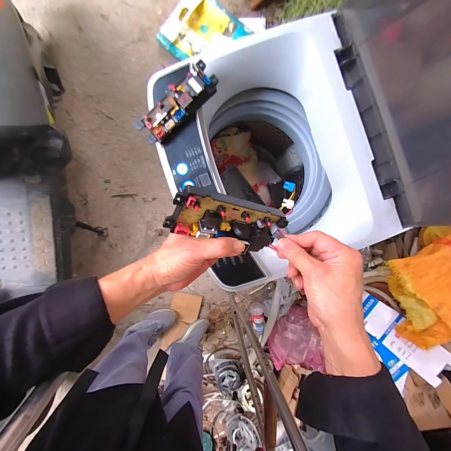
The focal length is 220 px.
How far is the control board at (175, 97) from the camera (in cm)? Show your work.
Endpoints: (205, 63), (139, 130)
Physical size ≈ 16.4 cm
Size in pixels = √((205 − 139)² + (130 − 63)²) = 94 px
Distance = focal length × physical size ÷ size in pixels = 220 × 16.4 ÷ 94 = 38.4 cm
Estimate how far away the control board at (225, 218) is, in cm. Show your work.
Endpoints: (175, 207), (282, 236)
Physical size ≈ 13.7 cm
Size in pixels = √((282 − 175)² + (236 − 207)²) = 111 px
Distance = focal length × physical size ÷ size in pixels = 220 × 13.7 ÷ 111 = 27.2 cm
